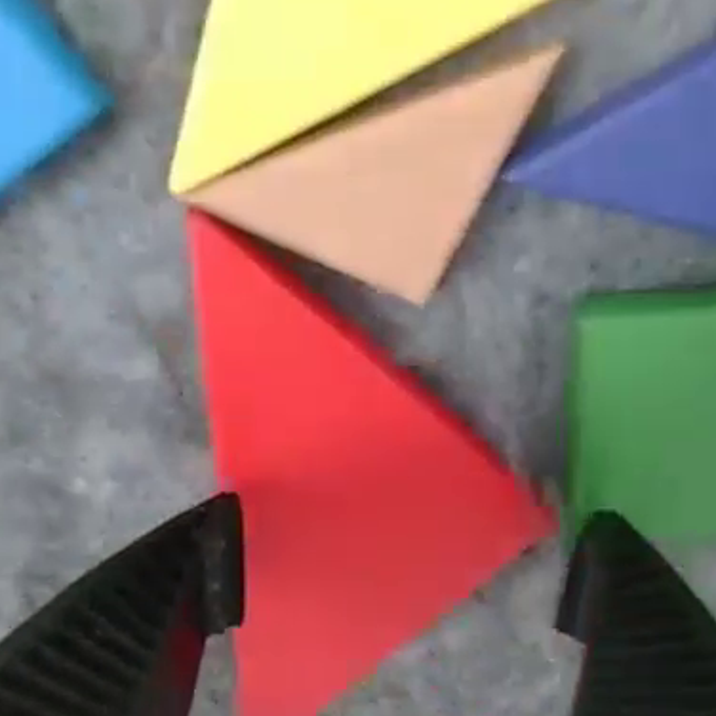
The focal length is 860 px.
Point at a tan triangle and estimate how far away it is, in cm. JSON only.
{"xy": [393, 185], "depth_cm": 12.0}
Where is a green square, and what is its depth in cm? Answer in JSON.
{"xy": [715, 412], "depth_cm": 13.2}
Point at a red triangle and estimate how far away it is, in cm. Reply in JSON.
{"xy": [343, 497], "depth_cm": 14.3}
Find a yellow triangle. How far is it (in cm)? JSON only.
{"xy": [381, 2], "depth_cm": 11.0}
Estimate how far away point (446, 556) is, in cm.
14.8
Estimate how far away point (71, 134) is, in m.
0.119
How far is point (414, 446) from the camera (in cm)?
13.9
